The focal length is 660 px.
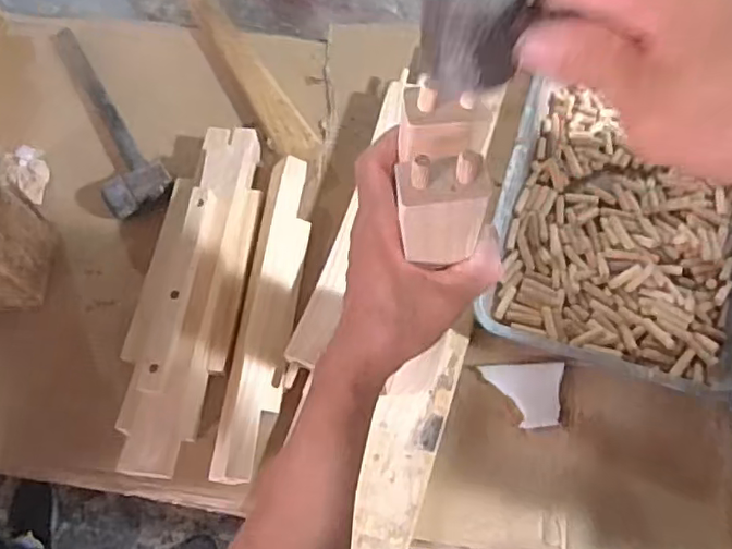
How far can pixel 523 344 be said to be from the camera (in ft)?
2.35

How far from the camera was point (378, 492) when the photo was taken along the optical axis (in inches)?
26.09

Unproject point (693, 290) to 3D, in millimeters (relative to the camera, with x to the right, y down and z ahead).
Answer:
(356, 17, 719)

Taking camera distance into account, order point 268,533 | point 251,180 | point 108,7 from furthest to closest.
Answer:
point 108,7 > point 251,180 > point 268,533

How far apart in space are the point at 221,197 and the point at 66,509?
1.04 metres

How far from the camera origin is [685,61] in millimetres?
222

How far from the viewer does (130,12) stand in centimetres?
204.7

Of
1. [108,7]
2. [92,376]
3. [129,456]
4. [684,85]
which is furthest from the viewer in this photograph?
[108,7]

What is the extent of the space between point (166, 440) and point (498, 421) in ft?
1.12

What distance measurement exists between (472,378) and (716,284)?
0.932 feet

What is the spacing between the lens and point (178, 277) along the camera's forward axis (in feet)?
2.30

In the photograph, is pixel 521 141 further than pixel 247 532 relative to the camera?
Yes

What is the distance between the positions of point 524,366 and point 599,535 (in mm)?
181

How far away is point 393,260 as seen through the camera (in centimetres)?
39.9

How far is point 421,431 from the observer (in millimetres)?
685

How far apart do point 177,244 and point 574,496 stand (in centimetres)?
49.3

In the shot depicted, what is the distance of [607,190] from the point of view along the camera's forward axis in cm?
79.9

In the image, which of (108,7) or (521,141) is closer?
(521,141)

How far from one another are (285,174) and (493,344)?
31.0cm

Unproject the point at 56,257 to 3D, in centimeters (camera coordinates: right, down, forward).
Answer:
(-37.1, -2.0, 79.3)

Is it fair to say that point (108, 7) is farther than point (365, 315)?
Yes

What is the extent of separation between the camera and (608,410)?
27.32 inches

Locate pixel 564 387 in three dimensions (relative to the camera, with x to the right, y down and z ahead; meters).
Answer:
(0.214, 0.122, 0.713)
